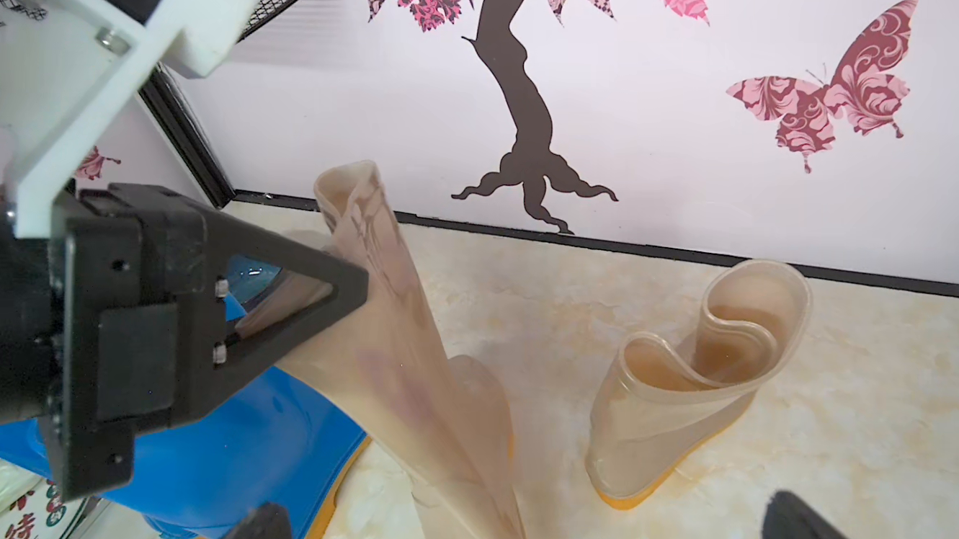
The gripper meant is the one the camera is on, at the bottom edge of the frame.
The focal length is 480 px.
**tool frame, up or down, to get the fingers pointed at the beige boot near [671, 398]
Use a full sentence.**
In the gripper's frame, pointing straight at the beige boot near [671, 398] requires the gripper to move down.

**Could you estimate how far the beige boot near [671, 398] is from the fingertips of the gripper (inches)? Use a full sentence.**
Distance from the claw tips to the beige boot near [671, 398] is estimated at 6.7 inches.

